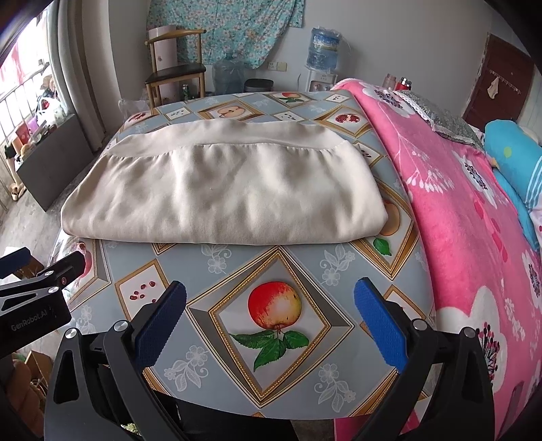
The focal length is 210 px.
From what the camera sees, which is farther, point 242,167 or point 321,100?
point 321,100

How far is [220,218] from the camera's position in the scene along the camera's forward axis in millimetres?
239

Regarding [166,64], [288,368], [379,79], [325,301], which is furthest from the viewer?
[379,79]

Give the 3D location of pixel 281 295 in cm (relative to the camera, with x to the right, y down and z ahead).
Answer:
(1.4, 7.8, 22.2)

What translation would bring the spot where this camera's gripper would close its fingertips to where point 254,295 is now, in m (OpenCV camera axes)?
(-0.017, 0.041, 0.091)

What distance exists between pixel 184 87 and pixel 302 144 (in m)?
1.788

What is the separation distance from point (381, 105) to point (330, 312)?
0.628 meters

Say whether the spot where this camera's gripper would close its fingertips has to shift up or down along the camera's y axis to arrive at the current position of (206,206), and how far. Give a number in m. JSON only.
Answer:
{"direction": "up", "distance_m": 0.060}

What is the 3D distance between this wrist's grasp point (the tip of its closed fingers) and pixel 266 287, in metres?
0.103

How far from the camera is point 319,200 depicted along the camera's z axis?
0.262 meters

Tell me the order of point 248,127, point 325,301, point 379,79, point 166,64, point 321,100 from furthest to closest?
1. point 379,79
2. point 166,64
3. point 321,100
4. point 248,127
5. point 325,301

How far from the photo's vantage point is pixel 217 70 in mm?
1382

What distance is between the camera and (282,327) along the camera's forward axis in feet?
0.657

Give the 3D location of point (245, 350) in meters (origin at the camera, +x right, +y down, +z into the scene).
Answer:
(-0.023, 0.127, 0.183)

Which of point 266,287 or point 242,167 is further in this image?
point 242,167

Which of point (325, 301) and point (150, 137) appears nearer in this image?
point (325, 301)

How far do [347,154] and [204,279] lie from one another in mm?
298

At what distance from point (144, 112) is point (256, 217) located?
1.852ft

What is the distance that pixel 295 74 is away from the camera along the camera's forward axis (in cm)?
160.1

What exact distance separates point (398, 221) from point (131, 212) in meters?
0.385

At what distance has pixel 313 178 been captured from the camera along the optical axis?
0.295 metres

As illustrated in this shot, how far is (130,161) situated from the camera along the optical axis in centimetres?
30.7

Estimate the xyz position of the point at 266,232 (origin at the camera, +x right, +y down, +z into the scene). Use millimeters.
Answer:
(-3, 9, 241)

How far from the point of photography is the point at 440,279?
237 mm

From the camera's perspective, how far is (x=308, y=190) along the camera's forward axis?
0.271 meters

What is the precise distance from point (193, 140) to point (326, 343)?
1.157 ft

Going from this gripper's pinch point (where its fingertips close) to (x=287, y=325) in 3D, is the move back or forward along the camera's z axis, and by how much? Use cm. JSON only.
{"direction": "forward", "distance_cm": 7.3}
